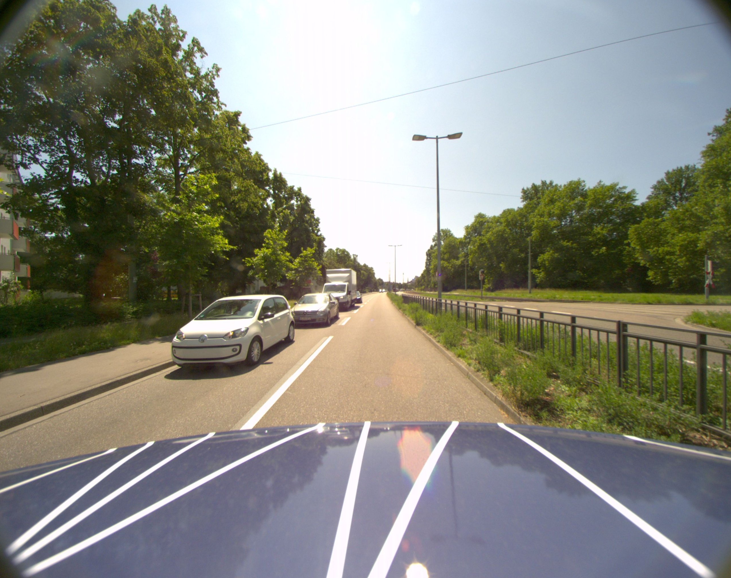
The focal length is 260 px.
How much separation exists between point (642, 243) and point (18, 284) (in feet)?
222

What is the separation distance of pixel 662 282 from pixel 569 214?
1905 centimetres

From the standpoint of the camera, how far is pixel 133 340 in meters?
7.67

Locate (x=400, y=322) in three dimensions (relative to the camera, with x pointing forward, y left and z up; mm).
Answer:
(12665, -1711, -1631)

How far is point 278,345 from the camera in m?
6.73

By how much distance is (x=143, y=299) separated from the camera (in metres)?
15.3

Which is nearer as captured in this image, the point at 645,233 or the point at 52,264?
the point at 645,233

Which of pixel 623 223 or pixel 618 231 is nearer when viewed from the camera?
pixel 618 231

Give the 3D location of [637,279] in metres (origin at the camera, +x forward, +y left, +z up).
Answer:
(46.59, -49.32, 1.65)

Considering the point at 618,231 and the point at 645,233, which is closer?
the point at 645,233

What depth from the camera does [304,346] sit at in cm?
784

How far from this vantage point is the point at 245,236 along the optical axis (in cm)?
2309

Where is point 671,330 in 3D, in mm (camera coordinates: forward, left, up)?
(9601, -11456, -1561)

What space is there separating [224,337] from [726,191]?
53747mm

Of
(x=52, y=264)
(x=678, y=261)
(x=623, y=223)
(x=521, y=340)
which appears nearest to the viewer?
(x=521, y=340)

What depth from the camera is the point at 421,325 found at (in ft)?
31.2

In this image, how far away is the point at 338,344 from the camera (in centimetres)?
783

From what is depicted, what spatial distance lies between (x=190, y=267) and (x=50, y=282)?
2488 inches

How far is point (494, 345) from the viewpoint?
19.8 feet

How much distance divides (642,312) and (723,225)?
27.7m

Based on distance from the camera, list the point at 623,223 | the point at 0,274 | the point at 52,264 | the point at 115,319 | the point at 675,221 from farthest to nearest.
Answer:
the point at 623,223, the point at 52,264, the point at 675,221, the point at 0,274, the point at 115,319

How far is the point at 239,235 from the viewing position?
76.3ft

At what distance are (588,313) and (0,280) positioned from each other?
138ft
